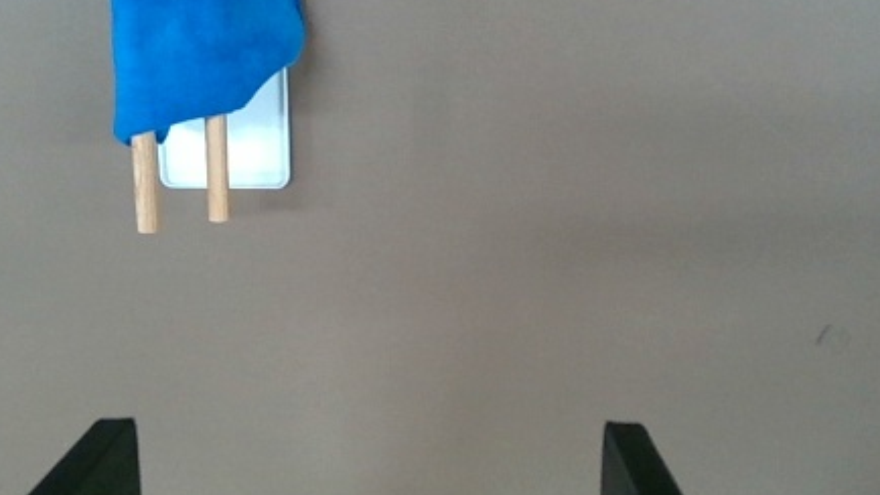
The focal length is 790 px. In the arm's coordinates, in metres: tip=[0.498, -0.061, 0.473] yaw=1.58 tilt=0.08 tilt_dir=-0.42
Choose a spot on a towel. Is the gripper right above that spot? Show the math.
Towel: pixel (207, 23)
Where the gripper would land: (428, 153)
Offset right in the image ≈ -0.136 m
Offset up in the image ≈ 0.103 m
Image right, in the arm's axes = (cos(yaw), sin(yaw)) = (cos(1.58), sin(1.58)) = (-0.009, 1.000)
Image up, in the arm's axes = (-sin(yaw), cos(yaw)) = (-1.000, -0.009)
Move = offset right · image right + offset up · image up = -0.136 · (-0.009, 1.000) + 0.103 · (-1.000, -0.009) = (-0.102, -0.137) m
New position = tip + move = (0.498, -0.061) + (-0.102, -0.137) = (0.396, -0.198) m
Length of the move = √((-0.102)² + (-0.137)²) = 0.171 m
Lined up (within 0.02 m)? 0.171 ≥ 0.02, so no
